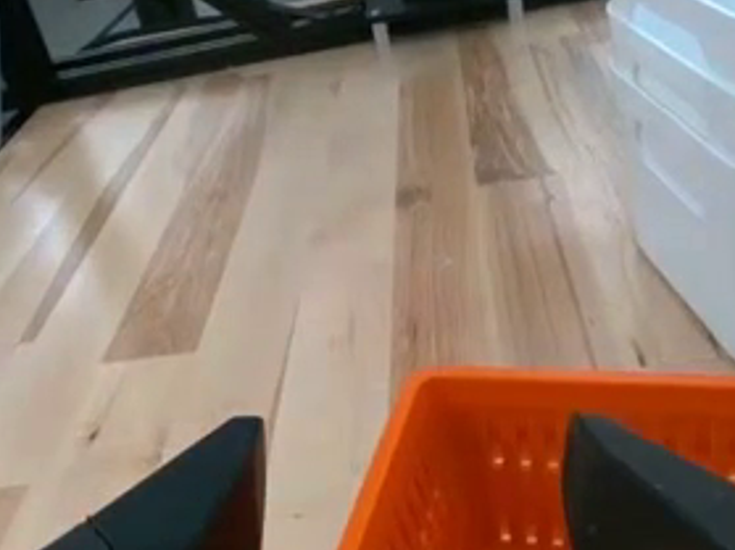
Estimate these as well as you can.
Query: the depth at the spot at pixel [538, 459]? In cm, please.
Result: approximately 22.5 cm
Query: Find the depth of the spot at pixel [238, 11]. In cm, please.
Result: approximately 72.6 cm
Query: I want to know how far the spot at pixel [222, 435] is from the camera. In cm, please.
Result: approximately 9.8 cm
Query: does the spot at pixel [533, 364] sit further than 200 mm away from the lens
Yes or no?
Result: yes
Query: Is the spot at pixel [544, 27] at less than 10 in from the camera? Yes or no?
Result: no
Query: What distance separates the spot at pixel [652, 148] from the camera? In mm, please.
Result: approximately 334 mm
